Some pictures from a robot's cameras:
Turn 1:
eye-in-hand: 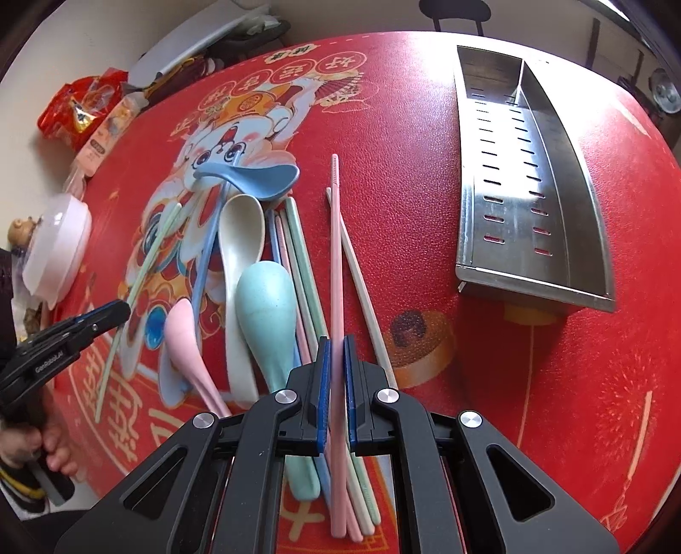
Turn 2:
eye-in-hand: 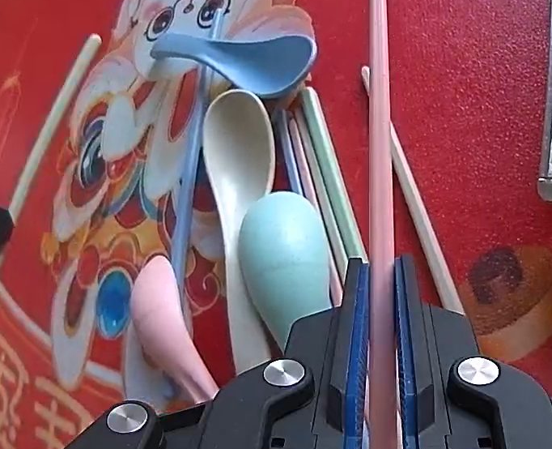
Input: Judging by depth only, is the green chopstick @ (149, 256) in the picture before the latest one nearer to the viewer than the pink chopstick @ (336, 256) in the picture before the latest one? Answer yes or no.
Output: no
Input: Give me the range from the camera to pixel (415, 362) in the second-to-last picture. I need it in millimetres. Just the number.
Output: 135
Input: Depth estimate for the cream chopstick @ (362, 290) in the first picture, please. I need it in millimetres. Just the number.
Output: 151
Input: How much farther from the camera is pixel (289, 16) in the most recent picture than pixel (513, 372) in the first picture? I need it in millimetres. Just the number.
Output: 149
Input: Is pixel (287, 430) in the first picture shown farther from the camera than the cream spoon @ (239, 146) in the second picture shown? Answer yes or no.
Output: no
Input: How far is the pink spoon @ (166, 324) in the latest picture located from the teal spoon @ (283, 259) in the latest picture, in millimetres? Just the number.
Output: 72
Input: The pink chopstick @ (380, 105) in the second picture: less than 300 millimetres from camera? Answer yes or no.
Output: yes
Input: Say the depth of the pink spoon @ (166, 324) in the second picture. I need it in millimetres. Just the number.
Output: 226
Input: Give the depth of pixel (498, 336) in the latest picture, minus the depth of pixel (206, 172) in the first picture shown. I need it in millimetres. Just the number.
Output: -49
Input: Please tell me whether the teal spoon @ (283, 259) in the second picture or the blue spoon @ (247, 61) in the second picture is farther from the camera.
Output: blue spoon
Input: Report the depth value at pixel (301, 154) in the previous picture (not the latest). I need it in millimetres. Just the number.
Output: 211
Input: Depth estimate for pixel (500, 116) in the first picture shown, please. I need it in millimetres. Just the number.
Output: 175
